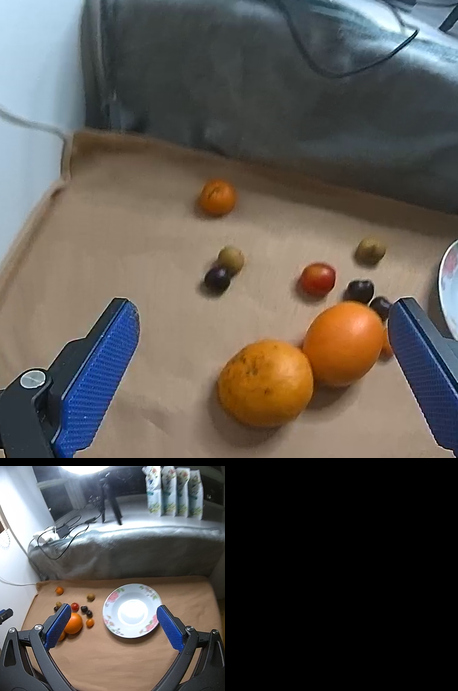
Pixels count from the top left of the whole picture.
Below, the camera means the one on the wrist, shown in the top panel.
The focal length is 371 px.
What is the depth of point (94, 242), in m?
0.33
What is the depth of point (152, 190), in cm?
38.3
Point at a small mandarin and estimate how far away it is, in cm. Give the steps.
Pixel: (217, 197)
Edges: (208, 217), (226, 181)
Span in the image = √((226 - 208)² + (217 - 181)²) = 40 px
True span ≈ 4.0 cm
Distance from the camera = focal length · true span / span in the image = 371 · 4.0 / 40 = 37.1 cm
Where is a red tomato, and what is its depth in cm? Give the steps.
Pixel: (318, 278)
Edges: (311, 298), (323, 262)
Span in the image = √((323 - 311)² + (298 - 262)²) = 38 px
True span ≈ 3.5 cm
Distance from the camera = focal length · true span / span in the image = 371 · 3.5 / 38 = 34.2 cm
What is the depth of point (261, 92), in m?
0.34
